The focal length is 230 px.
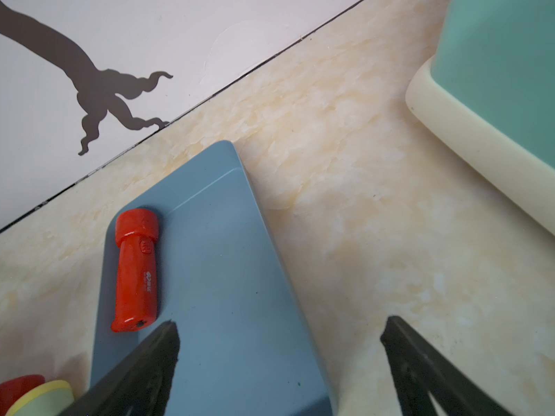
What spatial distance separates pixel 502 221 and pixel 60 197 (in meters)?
0.694

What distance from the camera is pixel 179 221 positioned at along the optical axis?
302 millimetres

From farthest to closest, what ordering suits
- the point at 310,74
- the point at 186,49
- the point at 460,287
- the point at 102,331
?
the point at 186,49
the point at 310,74
the point at 102,331
the point at 460,287

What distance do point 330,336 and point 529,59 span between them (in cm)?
19.2

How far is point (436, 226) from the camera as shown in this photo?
179 mm

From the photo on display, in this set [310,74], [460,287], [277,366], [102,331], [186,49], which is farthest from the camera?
[186,49]

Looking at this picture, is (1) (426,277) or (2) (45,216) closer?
(1) (426,277)

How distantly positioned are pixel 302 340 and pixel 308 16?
465 mm

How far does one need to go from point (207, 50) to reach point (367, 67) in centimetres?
28.1

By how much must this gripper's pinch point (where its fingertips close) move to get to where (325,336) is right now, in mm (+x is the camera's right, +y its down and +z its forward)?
(34, 43, 83)

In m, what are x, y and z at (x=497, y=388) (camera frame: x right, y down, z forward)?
(0.124, 0.095, 0.132)

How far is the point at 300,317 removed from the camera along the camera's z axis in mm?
189

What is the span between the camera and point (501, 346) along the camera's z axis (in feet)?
0.452

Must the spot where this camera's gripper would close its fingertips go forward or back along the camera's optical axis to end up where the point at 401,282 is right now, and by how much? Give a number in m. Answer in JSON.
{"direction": "forward", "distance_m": 0.077}

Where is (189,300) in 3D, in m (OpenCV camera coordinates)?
(-0.090, 0.088, 0.243)

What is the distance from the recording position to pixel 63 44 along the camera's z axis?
1.187 feet

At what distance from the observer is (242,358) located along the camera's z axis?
0.197 meters

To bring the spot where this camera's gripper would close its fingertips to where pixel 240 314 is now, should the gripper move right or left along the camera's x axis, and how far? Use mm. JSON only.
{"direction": "left", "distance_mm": 36}

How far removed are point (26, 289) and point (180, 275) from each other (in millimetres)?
326

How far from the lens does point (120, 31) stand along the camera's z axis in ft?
1.197

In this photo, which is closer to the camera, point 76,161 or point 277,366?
point 277,366

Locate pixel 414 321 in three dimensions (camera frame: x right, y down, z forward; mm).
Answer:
(94, 73, 160)

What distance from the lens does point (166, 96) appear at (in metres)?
0.443

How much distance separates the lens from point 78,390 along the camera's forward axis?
25.5 cm

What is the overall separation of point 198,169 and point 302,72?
0.200m

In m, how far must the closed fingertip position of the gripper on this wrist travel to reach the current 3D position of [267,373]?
0.114
